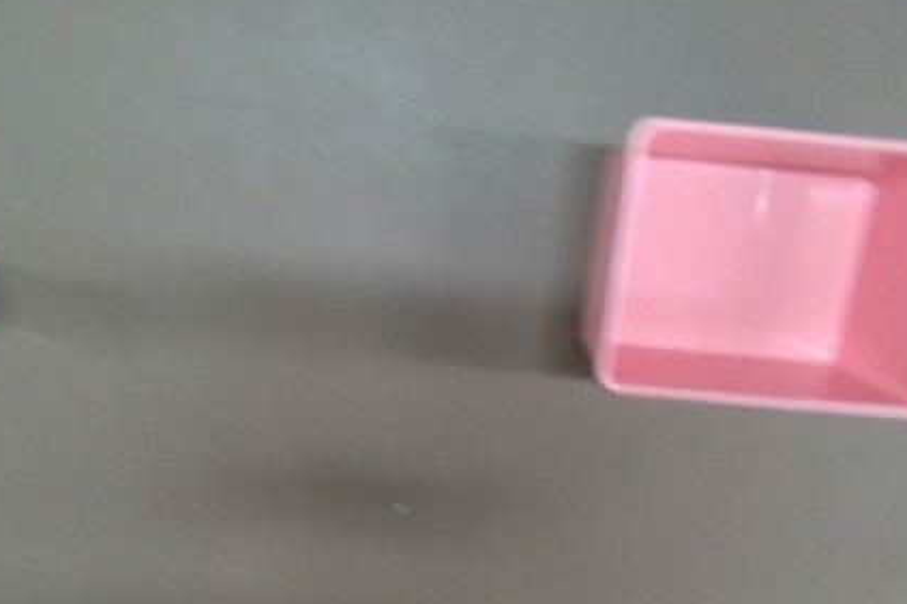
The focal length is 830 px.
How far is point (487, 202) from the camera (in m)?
0.394
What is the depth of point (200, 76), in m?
0.378
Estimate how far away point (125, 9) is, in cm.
37.0
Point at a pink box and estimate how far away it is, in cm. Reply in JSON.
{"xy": [790, 264], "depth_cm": 40.1}
